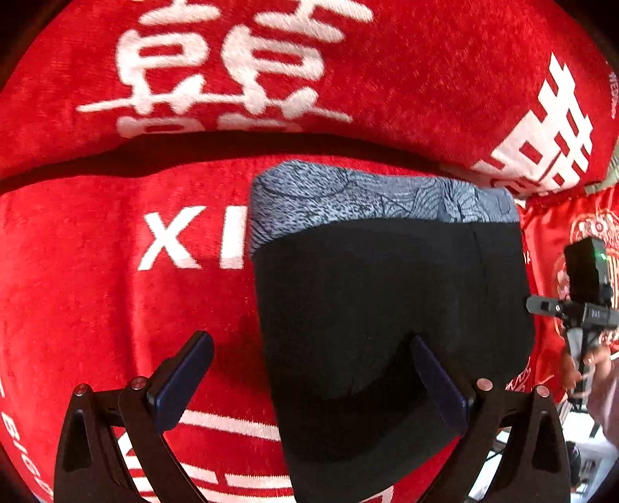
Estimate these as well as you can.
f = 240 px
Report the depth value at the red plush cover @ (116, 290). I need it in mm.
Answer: Roughly 152 millimetres
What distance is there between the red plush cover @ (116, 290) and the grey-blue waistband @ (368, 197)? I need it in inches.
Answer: Roughly 8.0 inches
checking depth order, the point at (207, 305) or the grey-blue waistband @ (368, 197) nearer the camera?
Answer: The grey-blue waistband @ (368, 197)
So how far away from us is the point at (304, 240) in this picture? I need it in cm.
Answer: Roughly 11.1 centimetres
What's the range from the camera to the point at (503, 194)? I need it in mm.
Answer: Roughly 177 millimetres
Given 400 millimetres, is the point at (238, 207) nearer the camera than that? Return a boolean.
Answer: True
